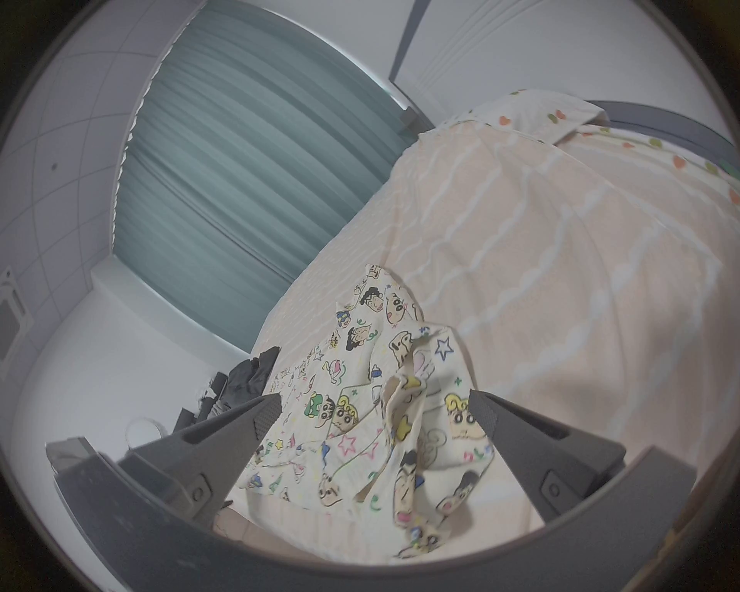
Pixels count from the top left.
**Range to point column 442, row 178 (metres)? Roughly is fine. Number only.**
0.32

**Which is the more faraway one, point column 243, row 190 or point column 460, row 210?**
point column 243, row 190

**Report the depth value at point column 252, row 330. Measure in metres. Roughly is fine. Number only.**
2.31

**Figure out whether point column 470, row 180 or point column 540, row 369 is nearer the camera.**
point column 540, row 369

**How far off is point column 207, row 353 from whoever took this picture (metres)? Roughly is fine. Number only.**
2.11

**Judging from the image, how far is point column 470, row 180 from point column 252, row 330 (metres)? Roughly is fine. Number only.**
2.70

